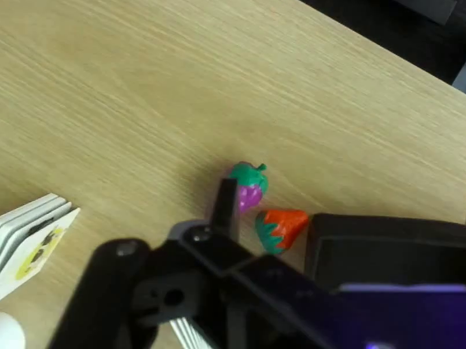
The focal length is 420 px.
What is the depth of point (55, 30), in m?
0.415
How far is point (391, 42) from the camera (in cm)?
117.0
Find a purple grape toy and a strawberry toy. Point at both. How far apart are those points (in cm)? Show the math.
Purple grape toy: at (248, 174), depth ≈ 38.4 cm
Strawberry toy: at (279, 223), depth ≈ 39.1 cm
Offset in the image plane ≈ 5.4 cm
Depth offset = 39.1 - 38.4 = 0.7 cm
Straight-line distance = √(offset in the image plane² + depth offset²) = √(5.4² + 0.7²) = 5.4 cm
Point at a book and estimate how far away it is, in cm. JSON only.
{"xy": [21, 235], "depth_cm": 34.9}
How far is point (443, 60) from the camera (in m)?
1.171
